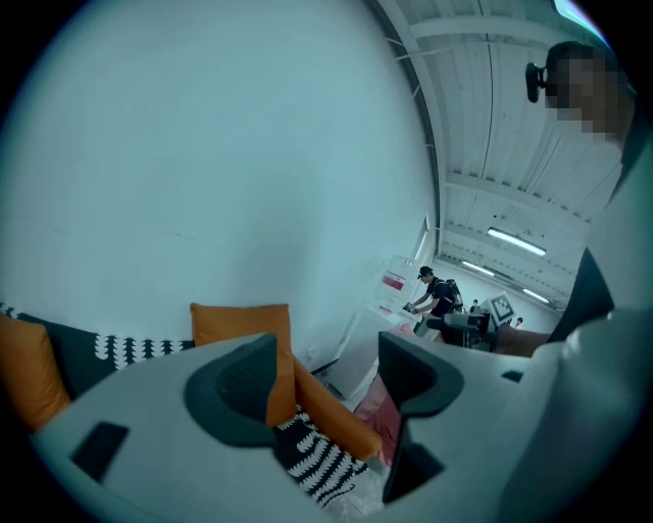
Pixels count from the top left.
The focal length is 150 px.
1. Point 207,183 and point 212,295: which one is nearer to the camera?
point 207,183
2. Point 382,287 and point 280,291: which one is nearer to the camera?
point 280,291
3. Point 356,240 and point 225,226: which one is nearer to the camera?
point 225,226
